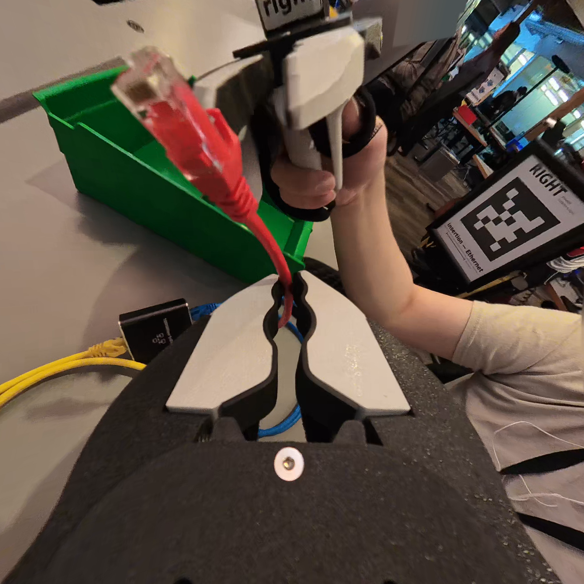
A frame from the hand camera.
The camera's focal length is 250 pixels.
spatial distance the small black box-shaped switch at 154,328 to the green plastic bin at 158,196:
5.5 in.
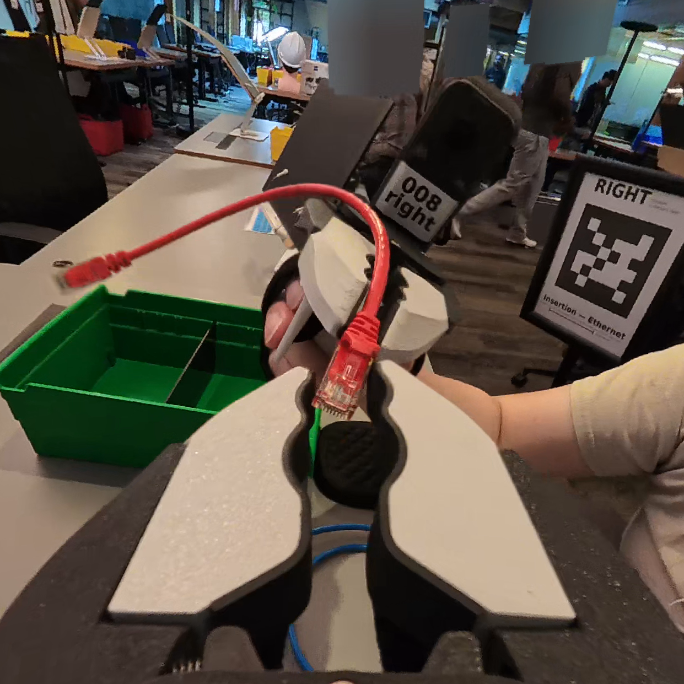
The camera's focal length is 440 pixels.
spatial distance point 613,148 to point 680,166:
128.9 in.
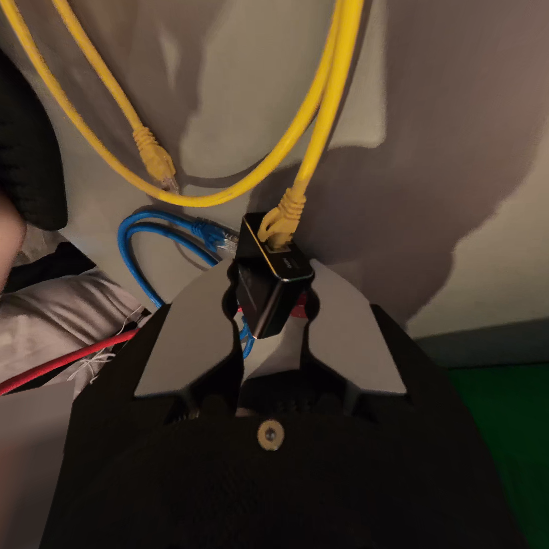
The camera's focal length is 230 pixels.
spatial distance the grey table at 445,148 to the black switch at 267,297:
3.7 in.
